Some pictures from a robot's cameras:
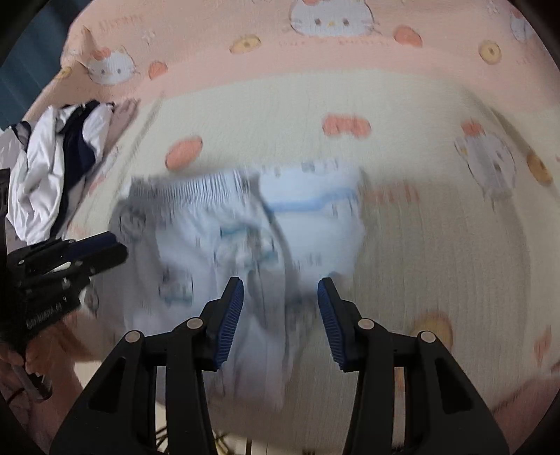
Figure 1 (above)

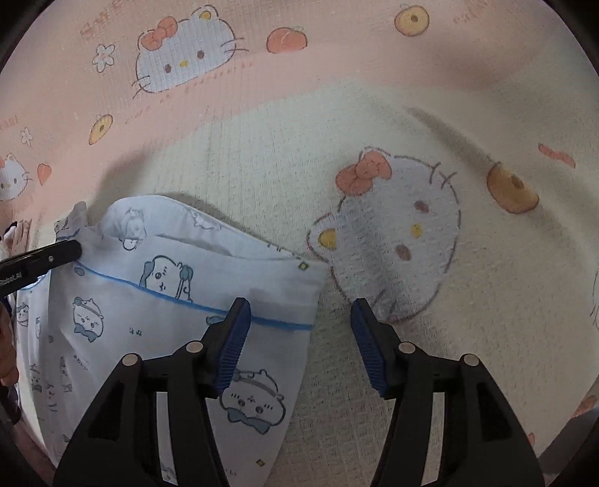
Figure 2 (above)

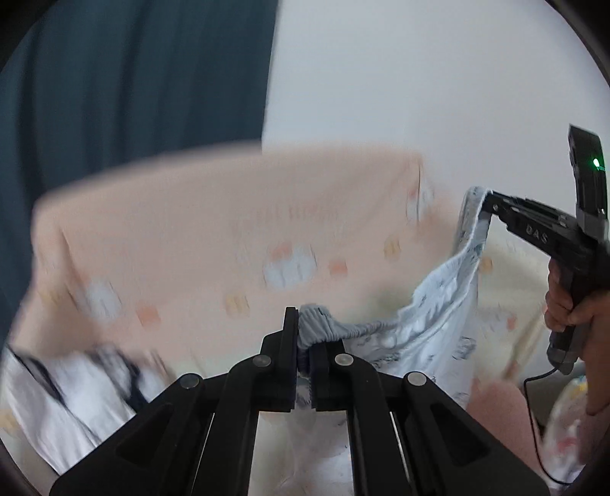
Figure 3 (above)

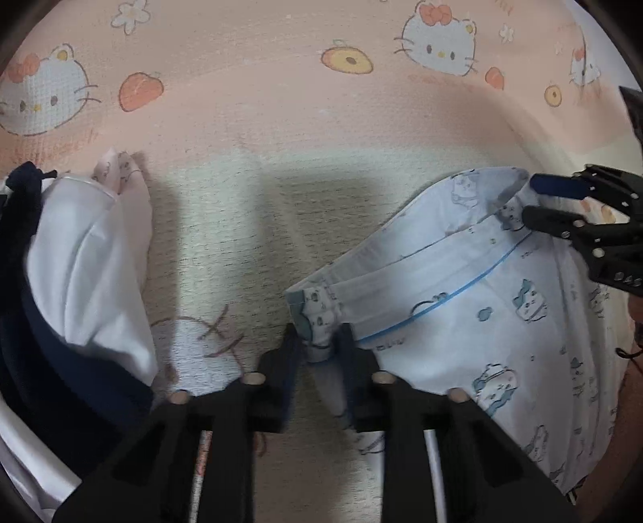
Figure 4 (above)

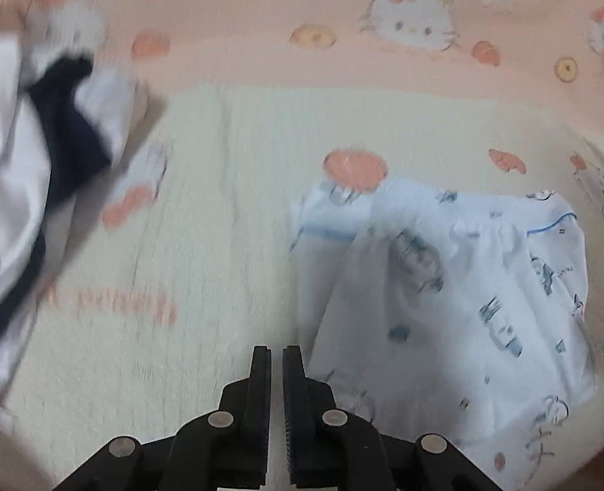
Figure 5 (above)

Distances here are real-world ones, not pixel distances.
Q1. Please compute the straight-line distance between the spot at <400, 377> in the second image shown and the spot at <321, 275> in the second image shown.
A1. 3.0 inches.

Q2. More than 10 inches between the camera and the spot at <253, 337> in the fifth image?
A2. No.

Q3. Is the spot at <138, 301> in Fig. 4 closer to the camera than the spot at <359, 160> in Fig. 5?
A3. Yes.

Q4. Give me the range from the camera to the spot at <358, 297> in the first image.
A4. 5.2 inches.

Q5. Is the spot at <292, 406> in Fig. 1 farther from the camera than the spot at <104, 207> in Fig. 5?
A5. No.

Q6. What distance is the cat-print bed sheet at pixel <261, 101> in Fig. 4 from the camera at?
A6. 7.7 inches.

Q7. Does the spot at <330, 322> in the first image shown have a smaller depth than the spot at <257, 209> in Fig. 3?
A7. Yes.

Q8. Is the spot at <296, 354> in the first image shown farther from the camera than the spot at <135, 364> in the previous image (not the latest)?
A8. Yes.

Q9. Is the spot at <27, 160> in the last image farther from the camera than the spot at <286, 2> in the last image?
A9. No.

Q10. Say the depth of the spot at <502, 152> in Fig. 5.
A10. 13.5 inches.

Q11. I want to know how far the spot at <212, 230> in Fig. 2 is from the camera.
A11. 5.5 inches.

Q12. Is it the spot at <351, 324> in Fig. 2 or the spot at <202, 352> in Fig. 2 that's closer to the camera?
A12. The spot at <202, 352> in Fig. 2.

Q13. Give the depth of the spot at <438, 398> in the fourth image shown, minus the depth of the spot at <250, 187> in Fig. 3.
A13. -19.4 inches.

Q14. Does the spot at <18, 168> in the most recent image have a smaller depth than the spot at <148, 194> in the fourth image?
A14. No.

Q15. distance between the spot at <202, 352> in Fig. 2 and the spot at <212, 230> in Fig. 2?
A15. 3.4 inches.

